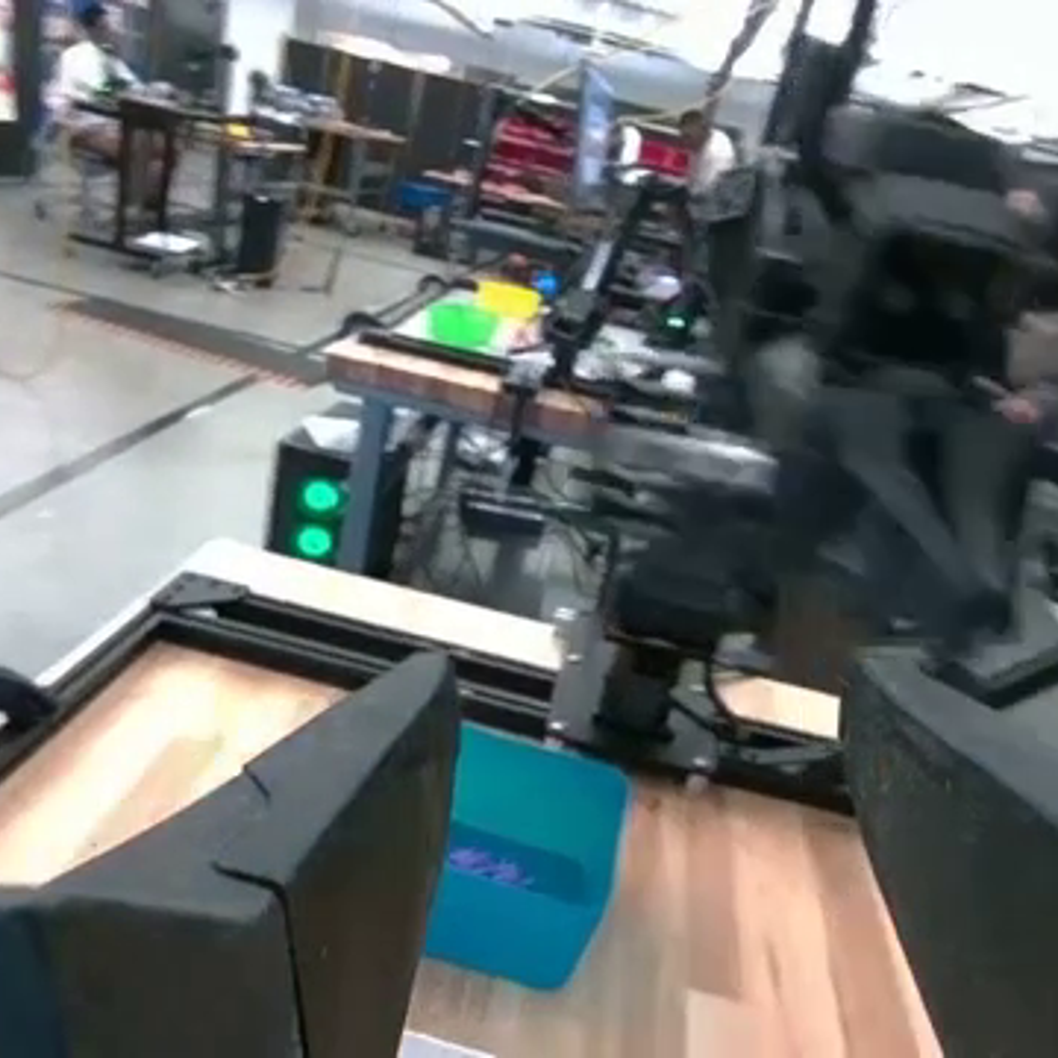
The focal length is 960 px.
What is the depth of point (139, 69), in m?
5.28
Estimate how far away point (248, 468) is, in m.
3.42
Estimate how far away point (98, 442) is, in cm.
334.0
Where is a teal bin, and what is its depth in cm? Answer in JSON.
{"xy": [539, 806], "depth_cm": 58.7}
